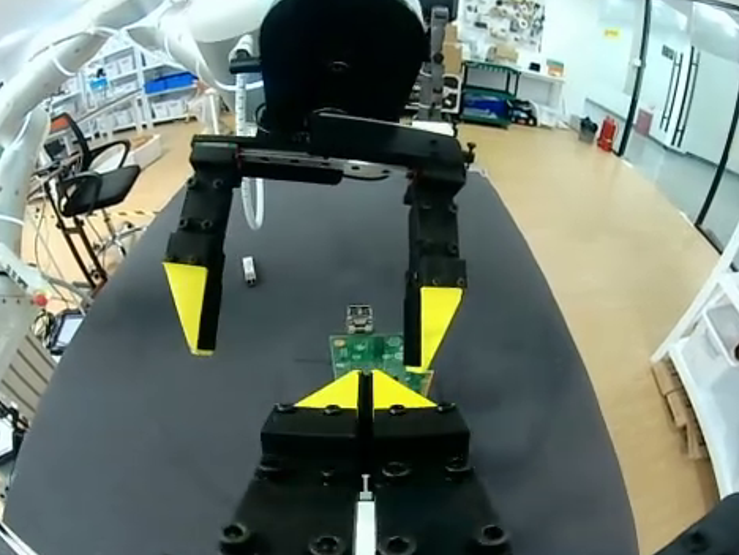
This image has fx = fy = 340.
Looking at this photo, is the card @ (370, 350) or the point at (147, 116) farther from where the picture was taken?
The point at (147, 116)
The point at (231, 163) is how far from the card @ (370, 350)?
0.131 metres
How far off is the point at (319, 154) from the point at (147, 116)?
4.776 metres
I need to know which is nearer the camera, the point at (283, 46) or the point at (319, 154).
The point at (283, 46)
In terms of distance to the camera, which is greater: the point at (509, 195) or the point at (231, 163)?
The point at (509, 195)
